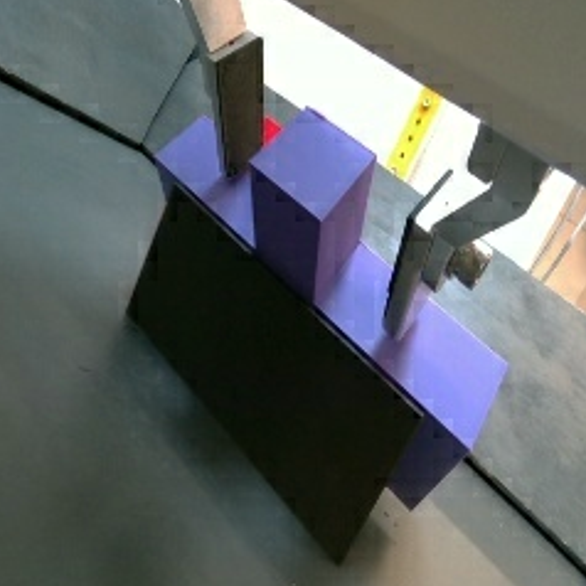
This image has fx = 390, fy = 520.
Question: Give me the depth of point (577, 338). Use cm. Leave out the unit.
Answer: 38.4

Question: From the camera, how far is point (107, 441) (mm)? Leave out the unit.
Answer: 110

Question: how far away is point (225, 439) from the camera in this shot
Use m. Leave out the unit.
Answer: 0.145

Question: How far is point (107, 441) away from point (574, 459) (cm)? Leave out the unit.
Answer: 37.4

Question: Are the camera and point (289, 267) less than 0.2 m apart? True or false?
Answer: True.

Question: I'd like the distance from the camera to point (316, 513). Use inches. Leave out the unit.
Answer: 5.3

